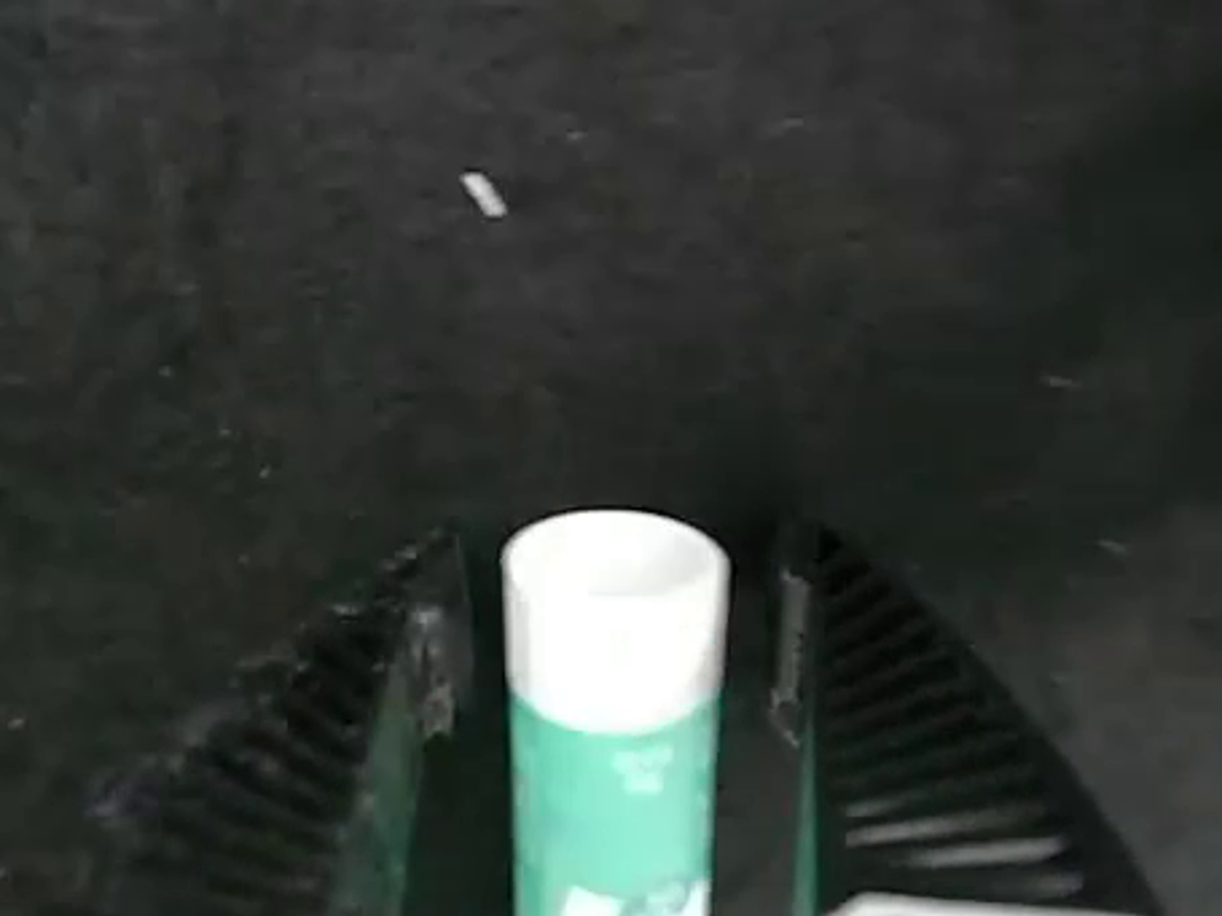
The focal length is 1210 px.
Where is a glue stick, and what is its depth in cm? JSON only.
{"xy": [616, 783], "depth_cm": 11.8}
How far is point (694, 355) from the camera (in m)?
0.119
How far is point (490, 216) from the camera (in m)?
0.111
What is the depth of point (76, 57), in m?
0.101
